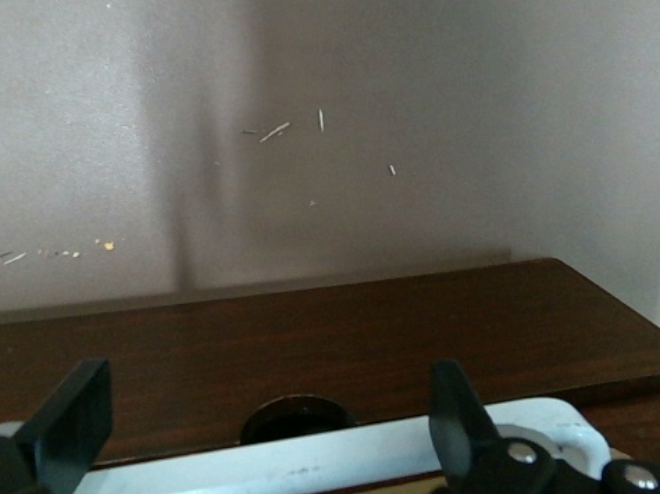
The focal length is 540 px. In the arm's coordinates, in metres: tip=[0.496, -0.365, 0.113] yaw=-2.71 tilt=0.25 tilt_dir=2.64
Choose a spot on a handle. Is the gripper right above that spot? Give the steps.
Handle: at (313, 464)
Going straight down, the gripper lands at: (269, 374)
Gap right in the image ≈ 0.007 m
Gap up in the image ≈ -0.002 m
Image right, in the arm's axes = (cos(yaw), sin(yaw)) = (cos(-2.71), sin(-2.71)) = (-0.908, -0.418)
Image up, in the arm's axes = (-sin(yaw), cos(yaw)) = (0.418, -0.908)
Move = gap right × image right + gap up × image up = 0.007 × (-0.908, -0.418) + (-0.002) × (0.418, -0.908) = (-0.007, -0.001) m
Target = tip + move = (0.496, -0.365) + (-0.007, -0.001) = (0.489, -0.366) m
Distance to move = √((-0.007)² + (-0.001)²) = 0.007 m
Lined up (within 0.02 m)? 0.007 < 0.02, so yes
